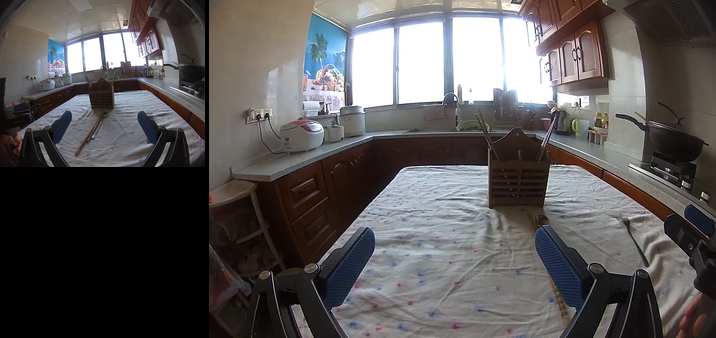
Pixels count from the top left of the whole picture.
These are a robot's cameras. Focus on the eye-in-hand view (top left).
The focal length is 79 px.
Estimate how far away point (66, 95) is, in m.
1.50
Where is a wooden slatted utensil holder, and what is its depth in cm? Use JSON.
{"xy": [102, 99], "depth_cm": 47.1}
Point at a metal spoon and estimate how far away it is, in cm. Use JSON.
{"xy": [94, 135], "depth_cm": 25.0}
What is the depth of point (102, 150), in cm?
17.9
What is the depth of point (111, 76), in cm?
196.7
